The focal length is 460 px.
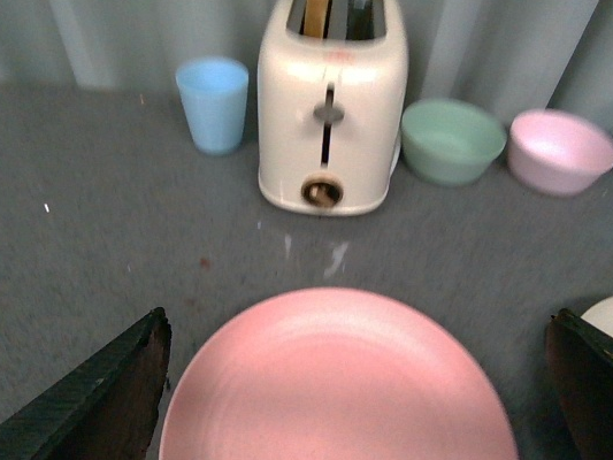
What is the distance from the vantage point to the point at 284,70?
37.1 cm

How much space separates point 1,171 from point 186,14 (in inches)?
11.10

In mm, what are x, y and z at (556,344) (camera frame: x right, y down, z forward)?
(52, 24, 95)

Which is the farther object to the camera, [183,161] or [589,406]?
[183,161]

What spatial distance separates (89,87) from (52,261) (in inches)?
13.01

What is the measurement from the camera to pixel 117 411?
7.7 cm

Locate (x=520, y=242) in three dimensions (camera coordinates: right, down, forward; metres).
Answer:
(0.222, 0.013, 0.471)

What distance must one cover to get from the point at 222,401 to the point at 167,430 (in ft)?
0.169

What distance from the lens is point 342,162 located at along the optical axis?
0.411 m

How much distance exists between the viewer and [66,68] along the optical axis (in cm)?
65.5

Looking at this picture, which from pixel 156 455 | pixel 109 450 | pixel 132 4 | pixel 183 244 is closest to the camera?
pixel 109 450

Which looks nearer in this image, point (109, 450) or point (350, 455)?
point (109, 450)

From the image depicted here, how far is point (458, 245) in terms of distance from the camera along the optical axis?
1.524 ft

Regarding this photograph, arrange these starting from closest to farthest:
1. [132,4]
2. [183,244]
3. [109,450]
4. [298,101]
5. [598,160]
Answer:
1. [109,450]
2. [298,101]
3. [183,244]
4. [598,160]
5. [132,4]

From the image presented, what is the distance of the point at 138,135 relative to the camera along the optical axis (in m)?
0.584

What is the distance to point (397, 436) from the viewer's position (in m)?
0.323

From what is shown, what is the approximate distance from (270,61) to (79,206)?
0.257m

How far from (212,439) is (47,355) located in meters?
0.148

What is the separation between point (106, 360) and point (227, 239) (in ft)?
1.244

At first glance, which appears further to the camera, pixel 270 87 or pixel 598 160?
pixel 598 160

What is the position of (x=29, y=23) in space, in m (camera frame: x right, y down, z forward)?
(-0.368, -0.274, 0.610)

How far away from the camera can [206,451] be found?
12.16 inches

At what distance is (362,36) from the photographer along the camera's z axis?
18.11 inches
